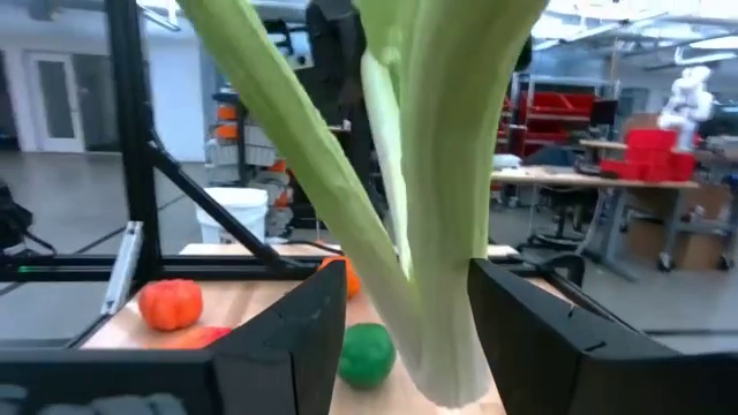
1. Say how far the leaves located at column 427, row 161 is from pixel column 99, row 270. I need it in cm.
70.3 centimeters
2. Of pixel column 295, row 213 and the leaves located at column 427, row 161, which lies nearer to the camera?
The leaves located at column 427, row 161
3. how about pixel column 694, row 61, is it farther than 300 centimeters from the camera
Yes
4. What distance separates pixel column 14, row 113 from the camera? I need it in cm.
449.7 centimeters
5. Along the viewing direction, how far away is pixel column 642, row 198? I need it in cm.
296.2 centimeters
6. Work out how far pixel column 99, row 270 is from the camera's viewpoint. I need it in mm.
617 millimeters
